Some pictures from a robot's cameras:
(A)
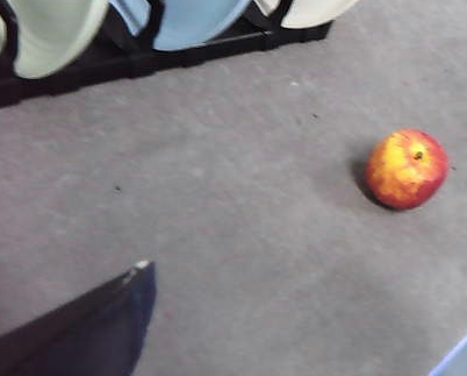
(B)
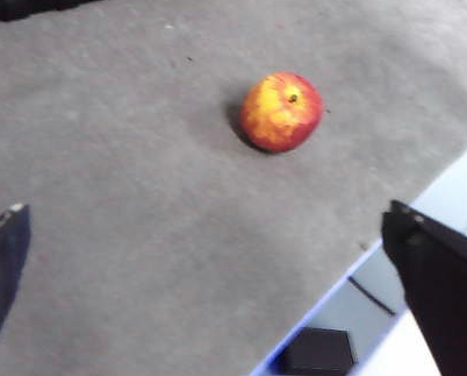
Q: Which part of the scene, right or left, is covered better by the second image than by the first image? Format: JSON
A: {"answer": "right"}
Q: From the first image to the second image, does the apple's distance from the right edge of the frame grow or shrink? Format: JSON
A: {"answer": "grow"}
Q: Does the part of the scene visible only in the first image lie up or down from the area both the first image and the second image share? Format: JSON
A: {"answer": "up"}
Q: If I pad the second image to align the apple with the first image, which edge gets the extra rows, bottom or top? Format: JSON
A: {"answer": "top"}
